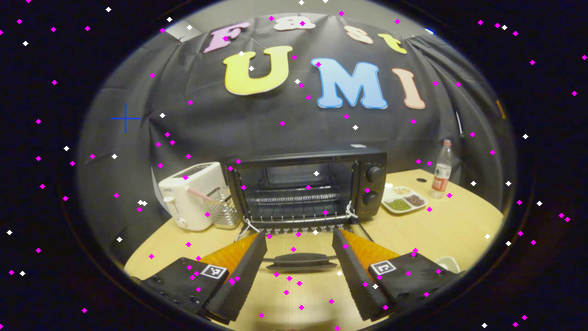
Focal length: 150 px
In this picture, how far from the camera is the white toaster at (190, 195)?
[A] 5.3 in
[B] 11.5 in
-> [B] 11.5 in
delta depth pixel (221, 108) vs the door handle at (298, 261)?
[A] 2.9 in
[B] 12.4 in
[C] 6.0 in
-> [B] 12.4 in
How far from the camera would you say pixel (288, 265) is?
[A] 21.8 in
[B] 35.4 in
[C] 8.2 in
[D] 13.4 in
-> [C] 8.2 in
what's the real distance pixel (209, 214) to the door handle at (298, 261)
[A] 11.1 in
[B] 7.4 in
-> [A] 11.1 in
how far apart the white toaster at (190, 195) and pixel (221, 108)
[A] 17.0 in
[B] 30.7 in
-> [A] 17.0 in
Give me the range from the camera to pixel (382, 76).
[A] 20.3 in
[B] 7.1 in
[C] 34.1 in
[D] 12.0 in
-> [A] 20.3 in
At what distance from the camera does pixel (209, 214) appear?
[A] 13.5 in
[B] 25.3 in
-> [A] 13.5 in
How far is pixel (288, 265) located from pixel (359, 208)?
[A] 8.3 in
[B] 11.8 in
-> [A] 8.3 in
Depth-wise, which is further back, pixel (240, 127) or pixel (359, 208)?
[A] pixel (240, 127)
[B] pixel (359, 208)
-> [A] pixel (240, 127)
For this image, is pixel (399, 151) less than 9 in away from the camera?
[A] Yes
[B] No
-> [B] No
